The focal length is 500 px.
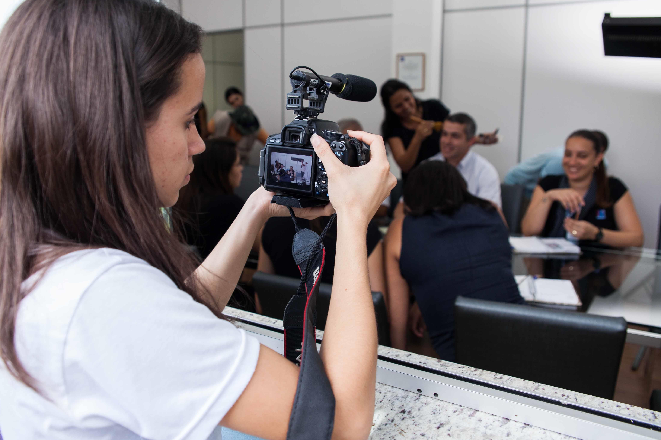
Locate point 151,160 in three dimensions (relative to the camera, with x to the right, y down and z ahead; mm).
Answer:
(-213, -71, 585)

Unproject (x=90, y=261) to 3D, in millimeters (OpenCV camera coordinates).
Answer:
(-236, 41, 485)

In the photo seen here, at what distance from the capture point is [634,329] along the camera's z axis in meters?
1.63

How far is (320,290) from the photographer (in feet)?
4.47

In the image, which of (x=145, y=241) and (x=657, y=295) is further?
(x=657, y=295)

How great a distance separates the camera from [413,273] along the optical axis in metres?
1.70

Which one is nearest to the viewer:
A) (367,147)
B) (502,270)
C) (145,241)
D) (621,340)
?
(145,241)

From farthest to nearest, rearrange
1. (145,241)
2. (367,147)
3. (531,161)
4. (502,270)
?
1. (531,161)
2. (502,270)
3. (367,147)
4. (145,241)

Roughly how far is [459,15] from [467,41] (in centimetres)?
20

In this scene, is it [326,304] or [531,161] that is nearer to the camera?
[326,304]

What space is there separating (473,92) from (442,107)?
949 mm

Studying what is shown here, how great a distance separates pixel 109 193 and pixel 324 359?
31 centimetres

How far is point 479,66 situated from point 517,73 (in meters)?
0.28

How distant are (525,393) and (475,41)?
3526 mm

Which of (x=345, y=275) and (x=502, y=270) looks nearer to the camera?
(x=345, y=275)

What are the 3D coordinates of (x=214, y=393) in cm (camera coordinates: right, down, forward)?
(-11, 17, 48)

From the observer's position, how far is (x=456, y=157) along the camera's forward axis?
2.81 meters

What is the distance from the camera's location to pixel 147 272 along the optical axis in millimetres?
499

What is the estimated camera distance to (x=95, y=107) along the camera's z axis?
1.68 ft

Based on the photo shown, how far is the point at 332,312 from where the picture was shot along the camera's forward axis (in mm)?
605

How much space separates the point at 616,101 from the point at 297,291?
11.6 ft

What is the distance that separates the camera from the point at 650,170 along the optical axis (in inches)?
137

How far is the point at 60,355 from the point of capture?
0.46 m
